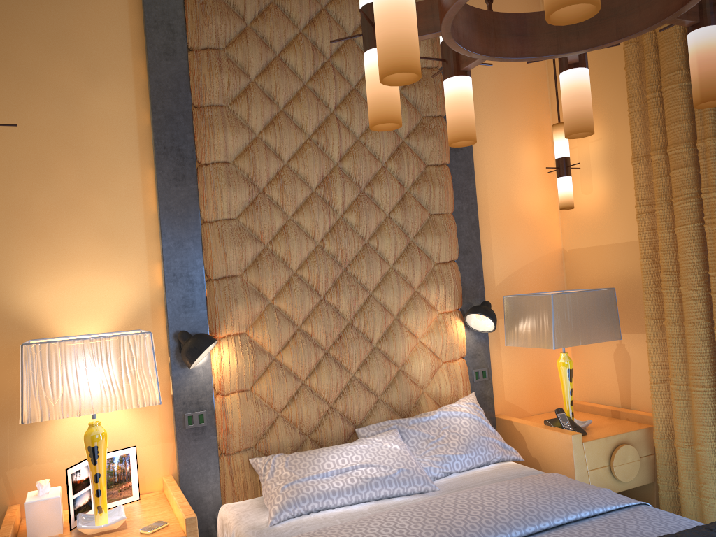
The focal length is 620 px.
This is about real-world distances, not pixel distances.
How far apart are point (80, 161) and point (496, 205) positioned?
7.98 feet

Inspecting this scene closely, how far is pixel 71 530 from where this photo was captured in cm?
257

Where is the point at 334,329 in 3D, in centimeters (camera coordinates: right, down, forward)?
(-13, 26, 336)

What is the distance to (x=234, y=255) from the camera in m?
3.14

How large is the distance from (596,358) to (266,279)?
7.22ft

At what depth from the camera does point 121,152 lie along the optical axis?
3.04 metres

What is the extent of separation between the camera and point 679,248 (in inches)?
123

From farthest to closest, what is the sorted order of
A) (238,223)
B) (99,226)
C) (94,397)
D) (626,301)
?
(626,301), (238,223), (99,226), (94,397)

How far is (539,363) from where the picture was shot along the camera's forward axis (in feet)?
13.3

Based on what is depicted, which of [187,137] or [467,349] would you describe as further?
[467,349]

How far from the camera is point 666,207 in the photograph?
3.20m

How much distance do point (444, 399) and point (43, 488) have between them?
83.0 inches

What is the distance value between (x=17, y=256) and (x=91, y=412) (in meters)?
0.92

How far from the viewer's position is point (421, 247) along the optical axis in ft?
12.0

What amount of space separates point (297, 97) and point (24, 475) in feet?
7.47

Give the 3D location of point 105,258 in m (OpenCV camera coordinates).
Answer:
(-1.22, -0.11, 2.98)

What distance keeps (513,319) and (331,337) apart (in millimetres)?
1086

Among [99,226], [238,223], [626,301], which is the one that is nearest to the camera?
[99,226]

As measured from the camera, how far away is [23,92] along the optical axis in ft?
9.43

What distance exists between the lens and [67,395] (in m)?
2.36

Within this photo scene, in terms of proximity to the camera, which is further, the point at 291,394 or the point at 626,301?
the point at 626,301

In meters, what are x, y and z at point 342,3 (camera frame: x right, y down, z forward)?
(-0.08, -1.56, 3.47)

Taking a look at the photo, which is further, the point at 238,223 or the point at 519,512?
the point at 238,223
